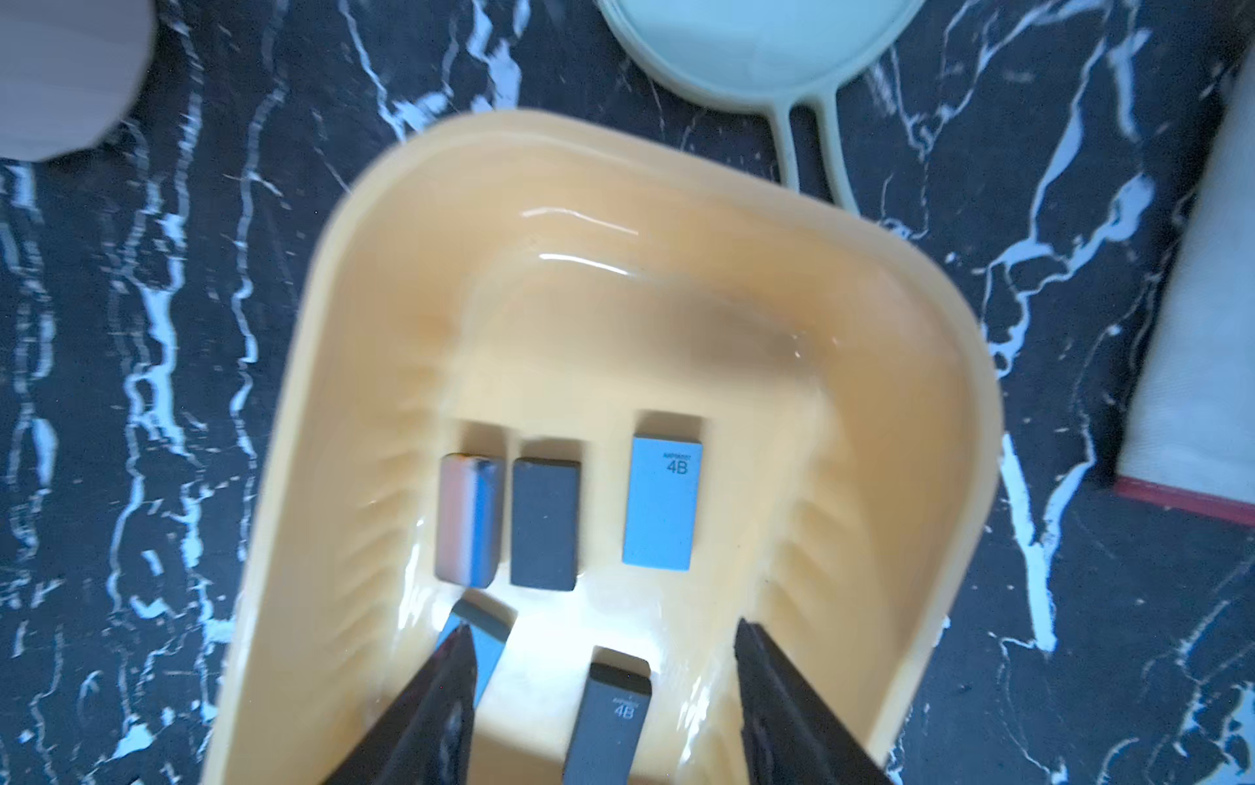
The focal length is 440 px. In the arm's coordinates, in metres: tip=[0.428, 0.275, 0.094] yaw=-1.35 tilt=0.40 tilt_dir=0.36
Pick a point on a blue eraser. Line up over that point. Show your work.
Blue eraser: pixel (664, 462)
Spot straight below the gripper: (622, 534)
Gap right in the picture: about 0.014 m
Gap up in the picture: about 0.025 m
Picture right, in the arm's axes = (cos(yaw), sin(yaw)) = (cos(-1.35), sin(-1.35)) = (0.219, -0.976)
Picture up, in the arm's axes = (-sin(yaw), cos(yaw)) = (0.976, 0.219)
Move = gap right * picture right + gap up * picture up = 0.014 * (0.219, -0.976) + 0.025 * (0.976, 0.219) = (0.027, -0.008) m
Target = tip + move = (0.428, 0.275) + (0.027, -0.008) = (0.455, 0.267) m
Length of the move = sqrt(0.027^2 + (-0.008)^2) = 0.028 m
Lined up before moving (within 0.02 m)? 0.028 >= 0.02, so no
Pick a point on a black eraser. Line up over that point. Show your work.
Black eraser: pixel (546, 481)
Spot straight below the gripper: (622, 534)
Gap right in the picture: about -0.028 m
Gap up in the picture: about 0.018 m
Picture right, in the arm's axes = (cos(yaw), sin(yaw)) = (cos(-1.35), sin(-1.35)) = (0.219, -0.976)
Picture up, in the arm's axes = (-sin(yaw), cos(yaw)) = (0.976, 0.219)
Move = gap right * picture right + gap up * picture up = -0.028 * (0.219, -0.976) + 0.018 * (0.976, 0.219) = (0.011, 0.031) m
Target = tip + move = (0.428, 0.275) + (0.011, 0.031) = (0.439, 0.306) m
Length of the move = sqrt(0.011^2 + 0.031^2) = 0.033 m
Lined up before moving (within 0.02 m)? 0.033 >= 0.02, so no
